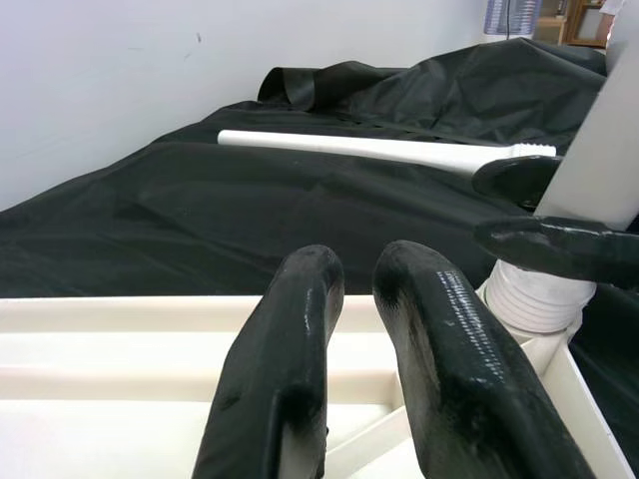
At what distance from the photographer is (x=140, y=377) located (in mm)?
243

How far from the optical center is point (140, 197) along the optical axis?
46.3 centimetres

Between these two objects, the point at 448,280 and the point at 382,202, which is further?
the point at 382,202

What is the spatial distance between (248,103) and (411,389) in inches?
31.50

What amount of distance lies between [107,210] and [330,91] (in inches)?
17.05

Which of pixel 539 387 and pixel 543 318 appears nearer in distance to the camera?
pixel 539 387

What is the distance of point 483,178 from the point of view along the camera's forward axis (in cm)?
24.0

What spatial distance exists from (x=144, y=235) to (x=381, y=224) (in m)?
0.24

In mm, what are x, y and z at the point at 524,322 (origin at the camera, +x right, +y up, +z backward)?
(112, -46, -225)

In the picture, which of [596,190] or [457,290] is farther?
[596,190]

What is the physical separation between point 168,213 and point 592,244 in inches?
15.26

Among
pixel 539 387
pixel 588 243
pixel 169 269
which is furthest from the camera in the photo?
pixel 169 269

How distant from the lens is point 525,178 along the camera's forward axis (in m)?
0.23

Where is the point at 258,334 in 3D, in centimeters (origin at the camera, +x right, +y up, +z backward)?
(-1.1, -1.5, -6.6)

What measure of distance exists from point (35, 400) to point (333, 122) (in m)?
0.58

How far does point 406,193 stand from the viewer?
434mm

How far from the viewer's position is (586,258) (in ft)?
0.57

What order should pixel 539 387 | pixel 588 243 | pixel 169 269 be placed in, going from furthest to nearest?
pixel 169 269
pixel 588 243
pixel 539 387

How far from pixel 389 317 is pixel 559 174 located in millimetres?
164

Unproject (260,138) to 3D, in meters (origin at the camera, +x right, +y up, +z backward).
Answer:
(-0.086, 0.139, -0.554)

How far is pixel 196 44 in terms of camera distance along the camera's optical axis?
29.15 inches

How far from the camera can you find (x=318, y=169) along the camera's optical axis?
0.47 metres

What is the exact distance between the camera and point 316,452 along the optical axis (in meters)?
0.07
